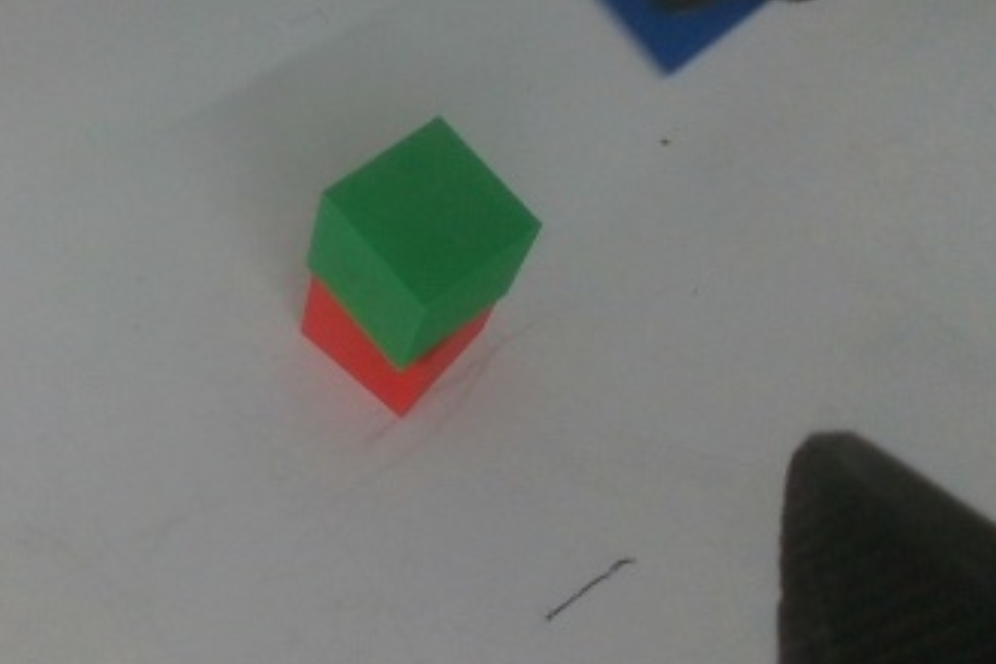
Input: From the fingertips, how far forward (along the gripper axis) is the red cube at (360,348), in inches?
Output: 12.8
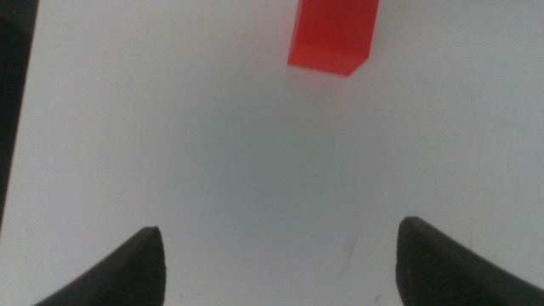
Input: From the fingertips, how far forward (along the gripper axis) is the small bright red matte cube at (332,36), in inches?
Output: 6.3
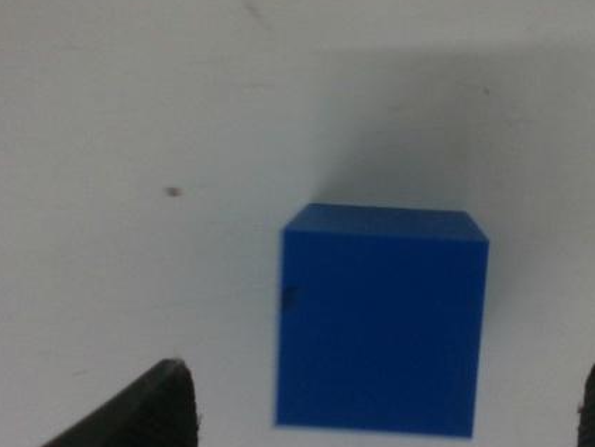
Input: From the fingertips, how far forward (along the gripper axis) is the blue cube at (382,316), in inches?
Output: 1.4
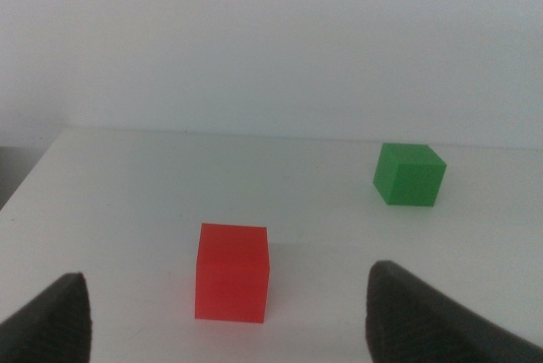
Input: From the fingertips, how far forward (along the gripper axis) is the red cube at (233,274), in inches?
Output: 7.1
